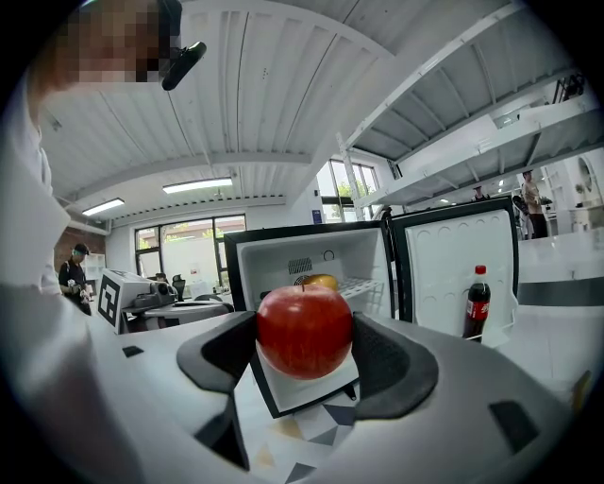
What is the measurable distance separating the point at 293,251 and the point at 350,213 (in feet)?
15.93

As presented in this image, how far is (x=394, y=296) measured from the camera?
1.207 feet

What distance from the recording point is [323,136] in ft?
6.20

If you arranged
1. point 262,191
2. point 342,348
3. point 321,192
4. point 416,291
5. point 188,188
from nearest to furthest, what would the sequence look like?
point 342,348 < point 416,291 < point 188,188 < point 262,191 < point 321,192

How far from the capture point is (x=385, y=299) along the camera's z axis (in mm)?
373

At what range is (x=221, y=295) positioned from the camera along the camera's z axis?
3115mm

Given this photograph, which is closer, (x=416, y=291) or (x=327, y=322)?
(x=327, y=322)

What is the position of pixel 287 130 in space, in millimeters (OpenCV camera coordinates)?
(-220, -1551, 1695)

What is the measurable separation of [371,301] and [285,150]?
245.3 cm

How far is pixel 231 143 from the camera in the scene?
1.70m

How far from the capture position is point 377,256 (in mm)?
388

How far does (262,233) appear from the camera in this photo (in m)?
0.26

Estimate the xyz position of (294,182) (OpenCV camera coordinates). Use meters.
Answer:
(-0.188, -1.350, 3.119)

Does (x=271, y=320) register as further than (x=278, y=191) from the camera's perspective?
No

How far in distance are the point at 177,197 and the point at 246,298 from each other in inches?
156.95

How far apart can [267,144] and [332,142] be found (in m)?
0.97

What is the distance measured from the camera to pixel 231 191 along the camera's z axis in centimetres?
313.3

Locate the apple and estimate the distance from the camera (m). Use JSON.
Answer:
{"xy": [304, 332], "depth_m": 0.090}
